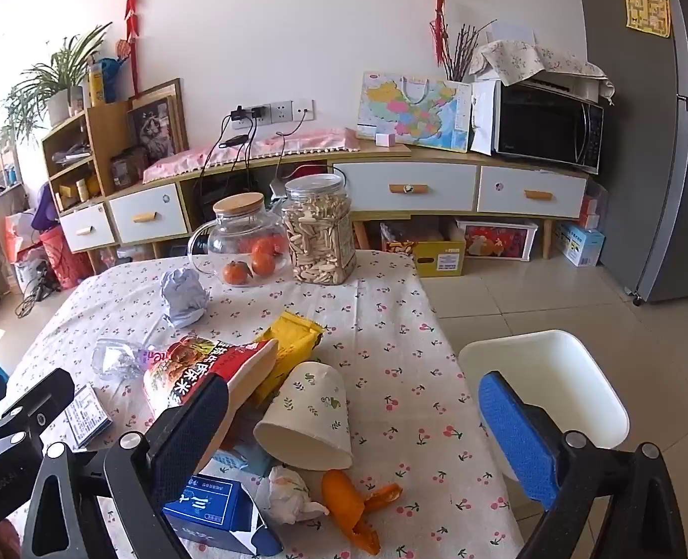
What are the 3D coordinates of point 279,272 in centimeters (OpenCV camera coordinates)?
(-10.8, -1.2, 50.8)

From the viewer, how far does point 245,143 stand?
0.971 metres

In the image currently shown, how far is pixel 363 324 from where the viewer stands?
386mm

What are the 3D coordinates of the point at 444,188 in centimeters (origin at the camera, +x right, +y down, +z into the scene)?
(33.1, -30.5, 95.6)

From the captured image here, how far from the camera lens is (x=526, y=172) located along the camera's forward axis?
89.3cm

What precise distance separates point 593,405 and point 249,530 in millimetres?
472

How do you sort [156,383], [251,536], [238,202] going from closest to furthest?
[251,536] → [156,383] → [238,202]

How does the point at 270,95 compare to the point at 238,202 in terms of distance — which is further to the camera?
the point at 270,95

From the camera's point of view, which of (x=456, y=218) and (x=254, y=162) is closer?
(x=254, y=162)

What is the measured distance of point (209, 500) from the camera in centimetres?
15.5

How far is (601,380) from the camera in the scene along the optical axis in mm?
314

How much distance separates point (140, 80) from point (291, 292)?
1353 millimetres

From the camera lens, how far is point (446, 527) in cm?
17.5

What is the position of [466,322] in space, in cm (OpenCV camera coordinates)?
(35.4, 12.4, 83.8)

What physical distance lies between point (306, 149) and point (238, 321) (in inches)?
28.21

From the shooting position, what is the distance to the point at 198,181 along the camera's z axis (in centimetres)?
100.3

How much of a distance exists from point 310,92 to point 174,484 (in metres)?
1.267

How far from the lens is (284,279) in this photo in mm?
489

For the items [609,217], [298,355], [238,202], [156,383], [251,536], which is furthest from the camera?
[609,217]

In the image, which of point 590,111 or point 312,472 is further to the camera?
point 590,111

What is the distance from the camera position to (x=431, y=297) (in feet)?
3.095

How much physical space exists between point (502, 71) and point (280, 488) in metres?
1.045

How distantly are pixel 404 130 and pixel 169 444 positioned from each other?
1169 mm
